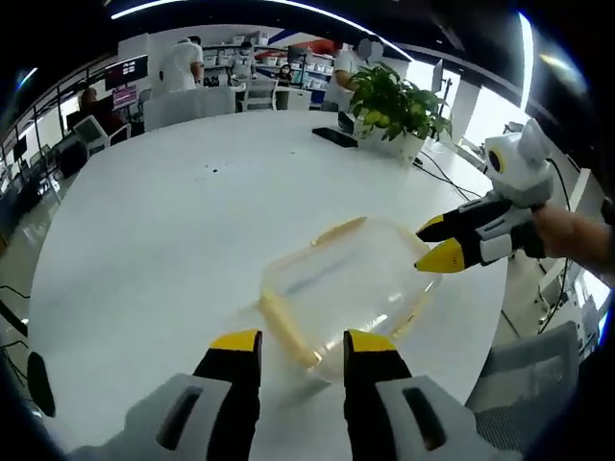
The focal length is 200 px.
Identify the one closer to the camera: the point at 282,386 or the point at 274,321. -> The point at 282,386.
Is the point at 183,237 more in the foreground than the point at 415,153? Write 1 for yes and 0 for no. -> 1
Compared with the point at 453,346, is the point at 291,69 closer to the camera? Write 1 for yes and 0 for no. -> 0
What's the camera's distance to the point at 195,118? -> Approximately 73.7 centimeters.
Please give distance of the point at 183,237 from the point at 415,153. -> Approximately 70.9 centimeters.
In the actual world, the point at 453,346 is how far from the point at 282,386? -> Approximately 22.6 centimeters.
